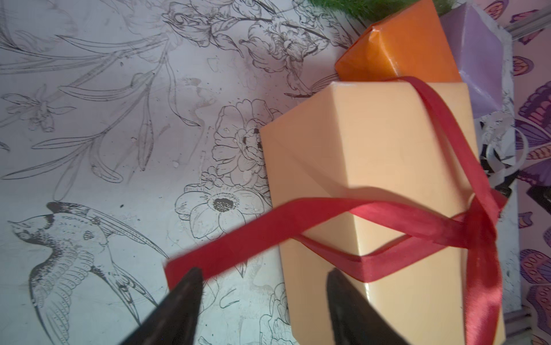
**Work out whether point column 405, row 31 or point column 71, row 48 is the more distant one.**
Point column 405, row 31.

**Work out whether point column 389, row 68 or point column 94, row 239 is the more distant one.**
Point column 389, row 68.

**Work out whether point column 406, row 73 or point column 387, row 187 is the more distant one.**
Point column 406, row 73.

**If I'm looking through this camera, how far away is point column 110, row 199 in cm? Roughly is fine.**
18cm.

